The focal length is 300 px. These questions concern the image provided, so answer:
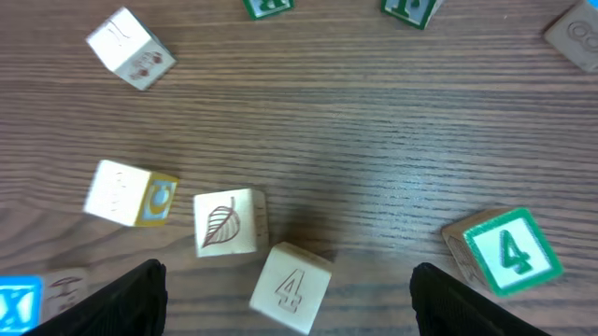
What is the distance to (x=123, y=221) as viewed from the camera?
155mm

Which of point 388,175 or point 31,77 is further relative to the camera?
point 31,77

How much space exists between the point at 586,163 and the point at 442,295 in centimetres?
14.3

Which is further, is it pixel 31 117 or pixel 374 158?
pixel 31 117

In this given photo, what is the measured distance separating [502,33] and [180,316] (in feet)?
0.80

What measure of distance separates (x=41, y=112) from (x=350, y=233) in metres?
0.22

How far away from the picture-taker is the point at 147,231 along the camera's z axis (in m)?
0.18

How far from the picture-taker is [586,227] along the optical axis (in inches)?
5.85

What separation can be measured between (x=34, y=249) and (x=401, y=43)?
0.26m

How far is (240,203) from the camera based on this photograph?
146 mm

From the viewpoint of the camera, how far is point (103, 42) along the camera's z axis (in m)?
0.17

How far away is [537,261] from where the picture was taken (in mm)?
122

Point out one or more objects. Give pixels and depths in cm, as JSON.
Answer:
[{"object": "leaf cube", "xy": [227, 221], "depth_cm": 14.5}]

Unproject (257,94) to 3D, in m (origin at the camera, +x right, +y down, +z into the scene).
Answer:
(-0.024, -0.044, 0.187)

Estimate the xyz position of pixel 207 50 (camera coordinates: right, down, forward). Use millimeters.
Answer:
(-58, -76, 197)

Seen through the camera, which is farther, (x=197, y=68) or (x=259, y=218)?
(x=197, y=68)

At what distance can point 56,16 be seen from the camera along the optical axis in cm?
22.2

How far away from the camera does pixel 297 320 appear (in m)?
0.13
